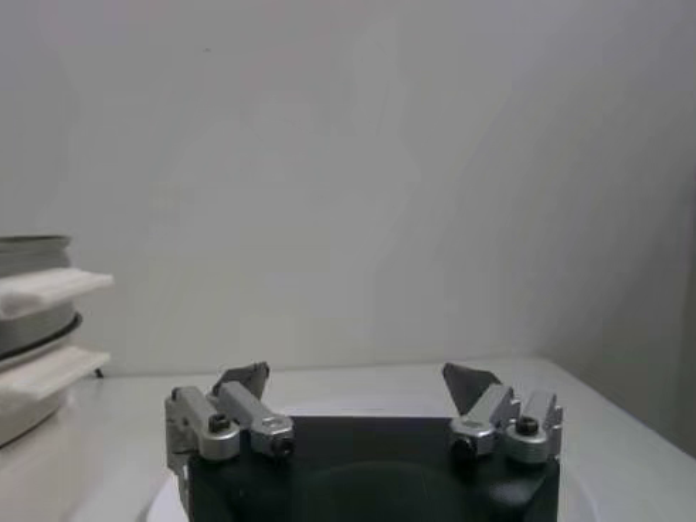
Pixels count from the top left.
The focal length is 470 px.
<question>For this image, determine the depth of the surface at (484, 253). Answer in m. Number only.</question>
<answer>0.693</answer>
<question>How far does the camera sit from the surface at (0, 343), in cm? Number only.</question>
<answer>27.9</answer>
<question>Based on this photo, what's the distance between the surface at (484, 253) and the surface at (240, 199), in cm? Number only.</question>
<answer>36.1</answer>
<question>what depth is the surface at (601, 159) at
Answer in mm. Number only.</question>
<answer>679</answer>
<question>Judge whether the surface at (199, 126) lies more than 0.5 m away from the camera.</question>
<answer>Yes.</answer>
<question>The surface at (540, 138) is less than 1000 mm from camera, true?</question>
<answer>Yes.</answer>
